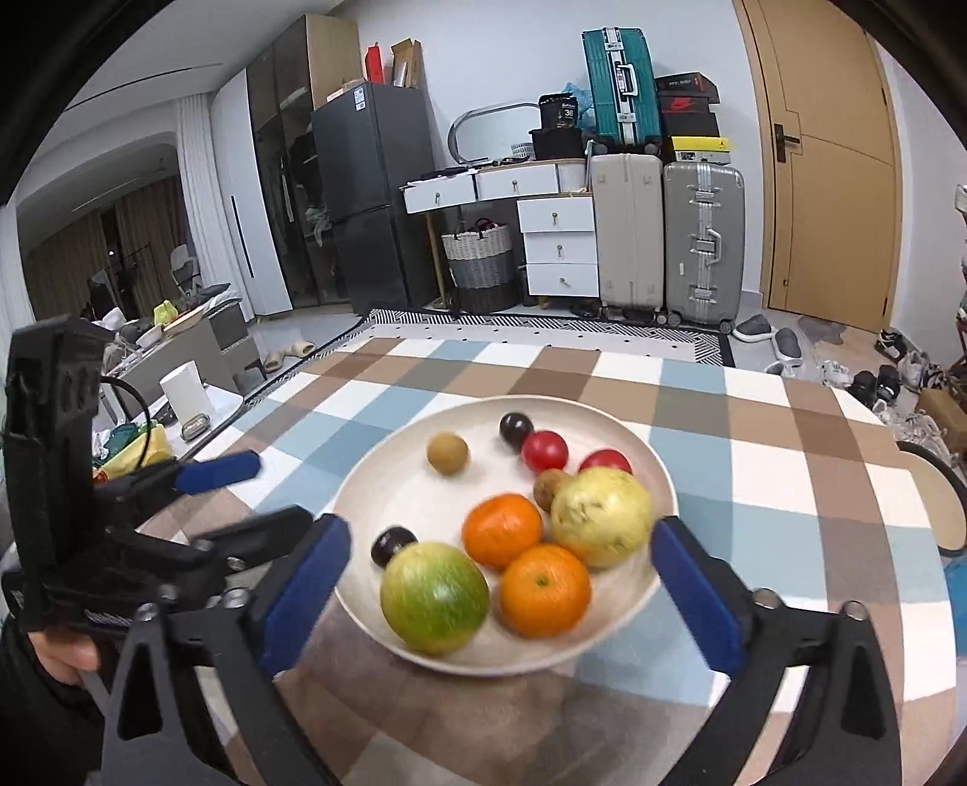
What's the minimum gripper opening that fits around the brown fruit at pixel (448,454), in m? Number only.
0.028
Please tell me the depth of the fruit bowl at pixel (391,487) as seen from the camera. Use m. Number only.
0.242
